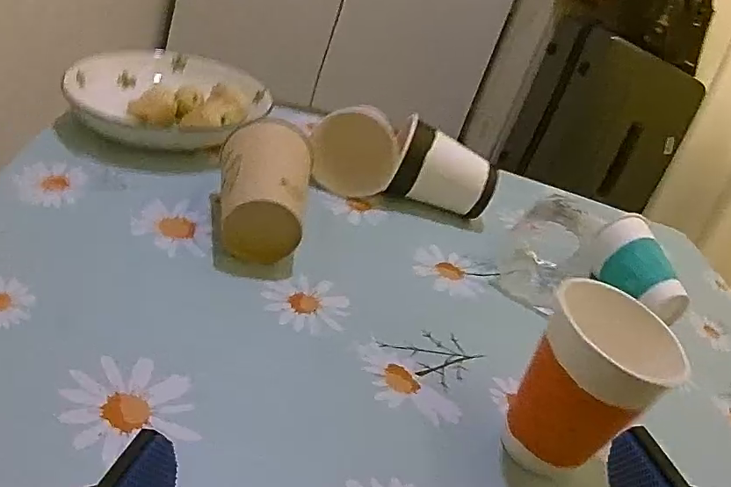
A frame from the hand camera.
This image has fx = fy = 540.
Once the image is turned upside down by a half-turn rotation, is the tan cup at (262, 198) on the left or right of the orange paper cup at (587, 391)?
right
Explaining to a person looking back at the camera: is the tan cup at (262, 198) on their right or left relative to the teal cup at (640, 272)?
right
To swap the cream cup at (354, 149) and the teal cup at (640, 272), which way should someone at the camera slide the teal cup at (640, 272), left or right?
left
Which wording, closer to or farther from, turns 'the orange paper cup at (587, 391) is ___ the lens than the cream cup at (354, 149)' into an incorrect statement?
farther from
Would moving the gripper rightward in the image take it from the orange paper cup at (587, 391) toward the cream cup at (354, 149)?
no
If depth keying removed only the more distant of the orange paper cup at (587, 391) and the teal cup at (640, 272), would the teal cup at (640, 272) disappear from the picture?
yes
